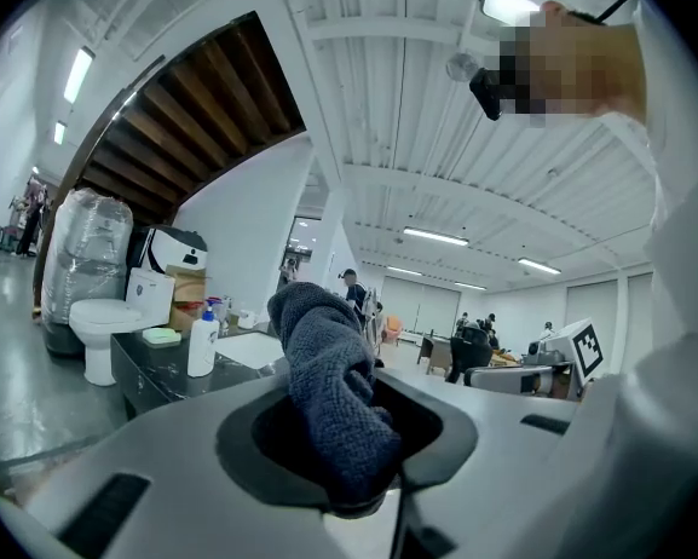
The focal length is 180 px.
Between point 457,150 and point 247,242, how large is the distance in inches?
91.07

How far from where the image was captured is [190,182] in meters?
1.509

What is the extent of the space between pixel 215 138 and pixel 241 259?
1267 mm

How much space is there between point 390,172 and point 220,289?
2294 mm

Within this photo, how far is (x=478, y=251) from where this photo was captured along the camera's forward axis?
349.1 centimetres

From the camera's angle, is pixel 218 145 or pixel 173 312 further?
pixel 218 145

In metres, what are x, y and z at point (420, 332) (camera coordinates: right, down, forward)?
(1.783, 1.311, 4.310)

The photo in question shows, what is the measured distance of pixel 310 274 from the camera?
2.314 m

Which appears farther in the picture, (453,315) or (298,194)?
(453,315)

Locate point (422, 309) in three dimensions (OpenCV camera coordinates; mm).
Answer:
(1854, 743, 4390)

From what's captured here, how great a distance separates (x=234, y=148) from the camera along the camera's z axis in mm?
1428

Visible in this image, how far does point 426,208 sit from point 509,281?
3.309 m

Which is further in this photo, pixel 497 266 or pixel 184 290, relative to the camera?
pixel 497 266

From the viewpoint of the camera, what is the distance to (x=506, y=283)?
153.28 inches

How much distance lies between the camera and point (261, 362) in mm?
562

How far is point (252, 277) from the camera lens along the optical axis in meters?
1.508

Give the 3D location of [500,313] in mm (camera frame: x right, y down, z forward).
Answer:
(4064, 919, 4090)

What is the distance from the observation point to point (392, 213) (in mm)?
3161

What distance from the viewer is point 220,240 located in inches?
61.73

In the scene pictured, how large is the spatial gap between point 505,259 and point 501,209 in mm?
2214

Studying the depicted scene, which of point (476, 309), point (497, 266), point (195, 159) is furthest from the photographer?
point (476, 309)

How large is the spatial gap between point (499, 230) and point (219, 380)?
3.811 meters

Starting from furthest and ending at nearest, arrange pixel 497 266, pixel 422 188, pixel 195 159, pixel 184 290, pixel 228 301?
pixel 497 266
pixel 422 188
pixel 195 159
pixel 184 290
pixel 228 301
